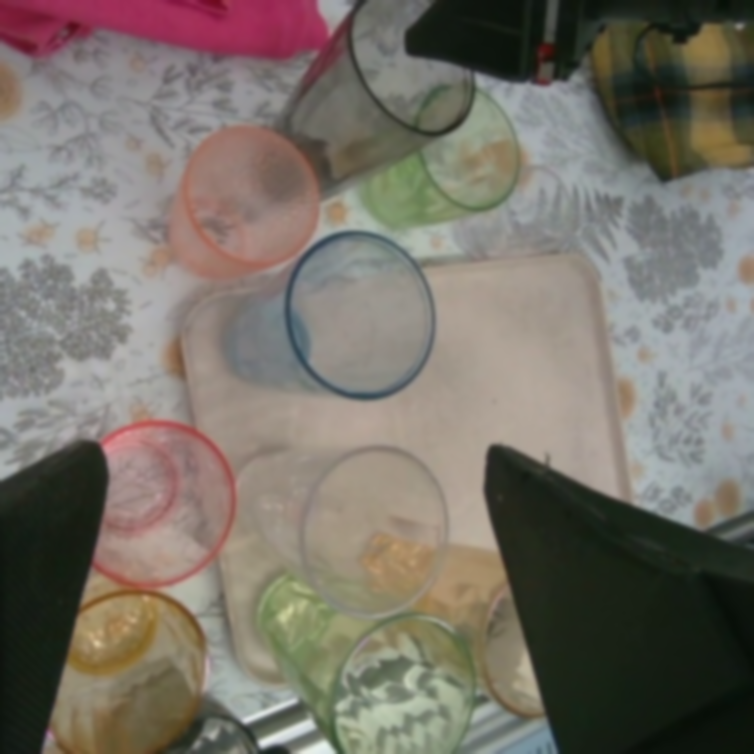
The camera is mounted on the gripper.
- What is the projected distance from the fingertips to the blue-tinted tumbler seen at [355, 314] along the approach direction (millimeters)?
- 178 millimeters
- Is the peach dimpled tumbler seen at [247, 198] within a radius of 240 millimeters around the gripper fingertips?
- nope
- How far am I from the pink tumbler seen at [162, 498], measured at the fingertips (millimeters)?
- 267 millimeters
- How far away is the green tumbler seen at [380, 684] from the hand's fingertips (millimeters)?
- 203 millimeters
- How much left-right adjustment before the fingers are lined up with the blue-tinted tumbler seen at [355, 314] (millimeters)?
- 36 millimeters to the right
